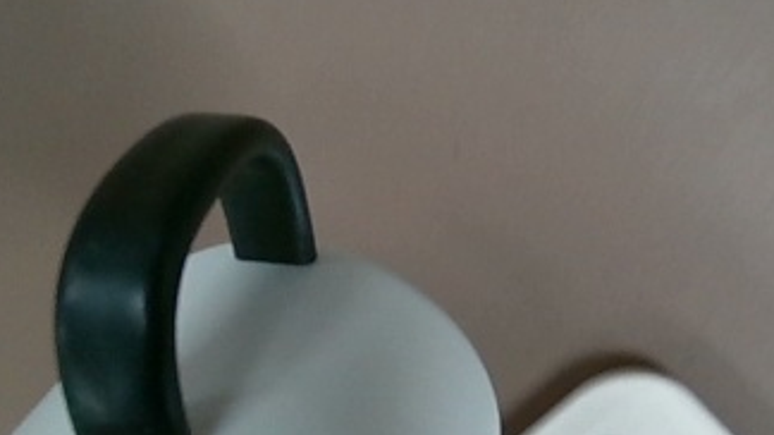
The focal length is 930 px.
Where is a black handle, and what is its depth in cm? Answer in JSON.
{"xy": [144, 213], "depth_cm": 11.8}
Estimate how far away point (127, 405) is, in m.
0.118
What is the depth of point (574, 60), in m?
0.336
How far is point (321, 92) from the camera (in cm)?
33.1
